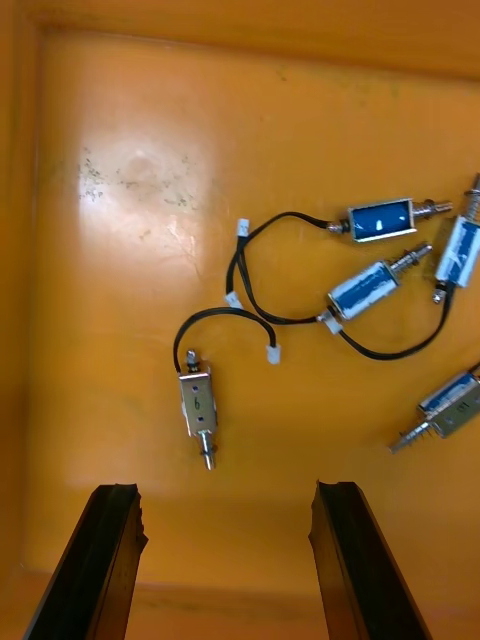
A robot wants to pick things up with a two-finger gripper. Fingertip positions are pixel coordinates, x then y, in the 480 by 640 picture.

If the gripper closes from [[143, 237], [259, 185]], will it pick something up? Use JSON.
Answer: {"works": false, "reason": "misses"}

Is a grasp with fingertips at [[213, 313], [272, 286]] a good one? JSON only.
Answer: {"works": true}

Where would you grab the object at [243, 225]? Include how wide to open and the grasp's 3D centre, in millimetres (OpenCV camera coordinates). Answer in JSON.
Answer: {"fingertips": [[200, 301], [275, 269]], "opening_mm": 37, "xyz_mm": [3, -11, 182]}

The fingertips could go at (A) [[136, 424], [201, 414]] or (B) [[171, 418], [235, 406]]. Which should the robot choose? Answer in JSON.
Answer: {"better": "B", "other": "finger_hits_object"}

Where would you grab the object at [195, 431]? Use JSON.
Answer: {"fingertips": [[166, 422], [240, 413]]}

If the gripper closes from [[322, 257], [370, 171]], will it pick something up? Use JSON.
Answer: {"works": true}

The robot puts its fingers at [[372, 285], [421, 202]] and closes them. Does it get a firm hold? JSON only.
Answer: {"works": false, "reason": "slips"}

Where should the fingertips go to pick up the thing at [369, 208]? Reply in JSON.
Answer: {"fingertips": [[255, 249], [437, 197]]}

